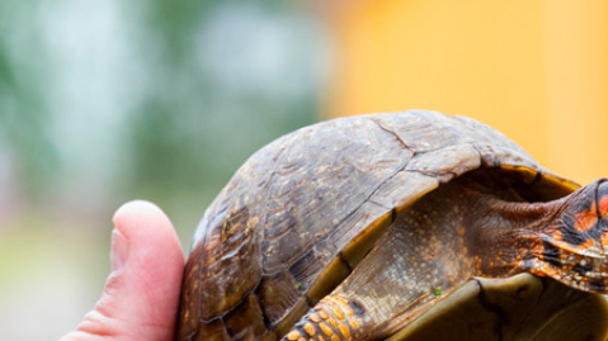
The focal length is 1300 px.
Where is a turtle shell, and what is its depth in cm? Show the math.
Position in the image: (328, 240)
Opposite edges: (183, 285), (575, 186)
Span in the image = sqrt((575 - 183)^2 + (285 - 186)^2) = 404 px
Actual span: about 10.5 cm
Depth = focal length * actual span / span in the image = 1300 * 10.5 / 404 = 33.8 cm
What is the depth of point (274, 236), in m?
0.334
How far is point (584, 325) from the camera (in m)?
0.316
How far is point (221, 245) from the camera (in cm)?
35.5
